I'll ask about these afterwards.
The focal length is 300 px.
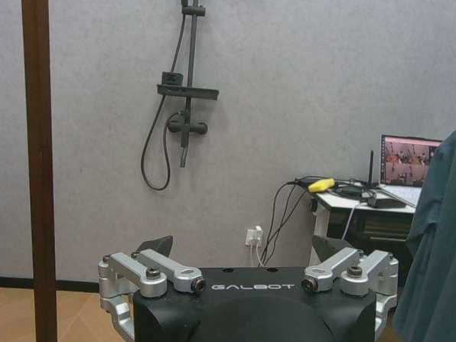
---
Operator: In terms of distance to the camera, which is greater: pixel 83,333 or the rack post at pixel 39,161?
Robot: pixel 83,333
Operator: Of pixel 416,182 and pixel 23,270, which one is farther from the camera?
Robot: pixel 23,270
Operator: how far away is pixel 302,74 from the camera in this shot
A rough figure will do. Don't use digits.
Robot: five feet
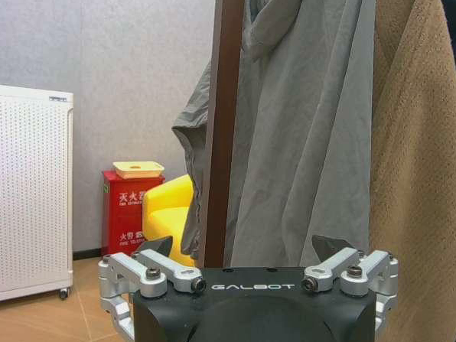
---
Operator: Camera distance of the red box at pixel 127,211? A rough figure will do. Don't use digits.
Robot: six feet
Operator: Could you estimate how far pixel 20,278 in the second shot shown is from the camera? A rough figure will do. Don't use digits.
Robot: five feet
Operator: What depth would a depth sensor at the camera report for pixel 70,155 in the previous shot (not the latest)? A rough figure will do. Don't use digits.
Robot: five feet
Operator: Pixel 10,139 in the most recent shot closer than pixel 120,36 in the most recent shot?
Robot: yes
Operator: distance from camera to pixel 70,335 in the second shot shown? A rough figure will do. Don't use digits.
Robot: four feet
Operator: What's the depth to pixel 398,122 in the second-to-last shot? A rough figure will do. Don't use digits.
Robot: five feet
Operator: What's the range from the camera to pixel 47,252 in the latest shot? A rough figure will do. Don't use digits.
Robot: five feet
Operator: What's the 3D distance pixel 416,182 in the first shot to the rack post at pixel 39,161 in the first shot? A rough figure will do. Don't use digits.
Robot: five feet
